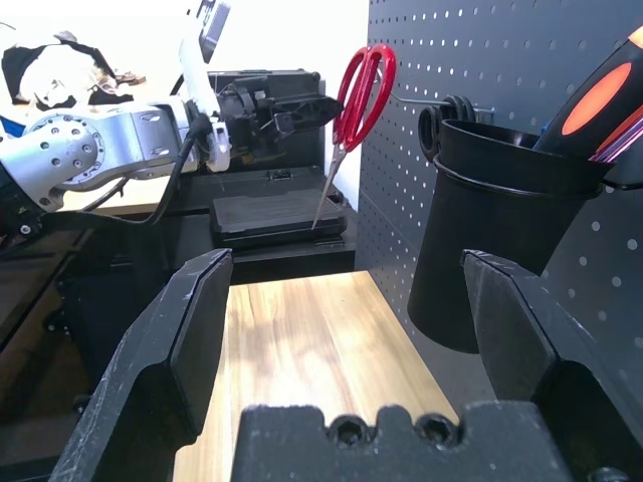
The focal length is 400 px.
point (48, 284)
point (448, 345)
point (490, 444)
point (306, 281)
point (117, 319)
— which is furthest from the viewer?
point (48, 284)

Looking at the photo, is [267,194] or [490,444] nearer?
[490,444]

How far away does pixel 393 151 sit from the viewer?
1.748 feet

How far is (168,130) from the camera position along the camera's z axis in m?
0.30

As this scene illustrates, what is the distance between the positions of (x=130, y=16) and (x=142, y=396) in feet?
5.48

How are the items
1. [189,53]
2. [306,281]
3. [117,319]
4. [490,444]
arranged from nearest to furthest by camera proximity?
[490,444], [189,53], [306,281], [117,319]

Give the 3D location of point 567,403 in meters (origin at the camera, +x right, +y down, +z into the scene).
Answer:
(0.049, 0.032, 0.078)

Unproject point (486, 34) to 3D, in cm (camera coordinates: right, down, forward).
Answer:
(13.8, -16.7, 32.4)

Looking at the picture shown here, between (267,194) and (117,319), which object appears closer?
(117,319)

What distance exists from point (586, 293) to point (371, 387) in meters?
0.27

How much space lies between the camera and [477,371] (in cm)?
37.6

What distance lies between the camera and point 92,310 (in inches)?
33.99

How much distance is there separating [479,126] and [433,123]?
10.2 centimetres

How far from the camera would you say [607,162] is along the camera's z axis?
174 mm

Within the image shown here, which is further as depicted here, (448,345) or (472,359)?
(472,359)

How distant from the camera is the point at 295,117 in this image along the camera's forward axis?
0.34m

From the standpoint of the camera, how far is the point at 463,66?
359mm

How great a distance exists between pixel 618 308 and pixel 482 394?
0.18m

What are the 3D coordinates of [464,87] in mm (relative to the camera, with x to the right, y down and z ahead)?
(133, -138, 360)

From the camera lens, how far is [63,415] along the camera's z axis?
3.562 ft

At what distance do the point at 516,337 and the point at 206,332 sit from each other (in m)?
0.07

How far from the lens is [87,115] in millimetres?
279

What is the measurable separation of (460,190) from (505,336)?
0.371ft
